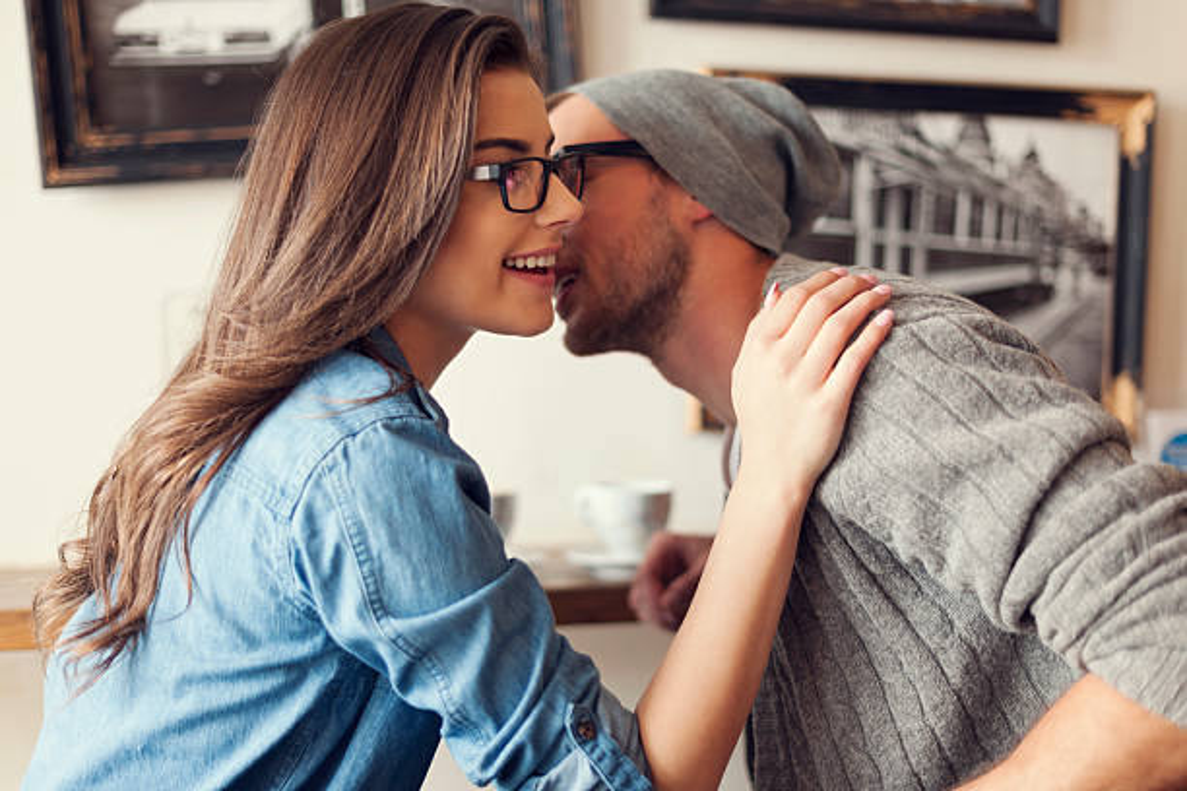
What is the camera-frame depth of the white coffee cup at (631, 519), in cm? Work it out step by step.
Edges: (576, 499), (673, 499)
True size across the line of sight ≈ 14.5 cm
Size in pixels = 673 − 576 = 97 px
Focal length ≈ 1100 px
Distance from the camera = focal length × true size ÷ size in pixels = 1100 × 14.5 ÷ 97 = 164.4 cm
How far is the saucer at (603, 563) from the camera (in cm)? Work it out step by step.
Edges: (566, 557), (638, 565)
True size across the line of sight ≈ 10.7 cm
Size in pixels = √((638 − 566)² + (565 − 557)²) = 72 px
Distance from the camera = focal length × true size ÷ size in pixels = 1100 × 10.7 ÷ 72 = 163.5 cm
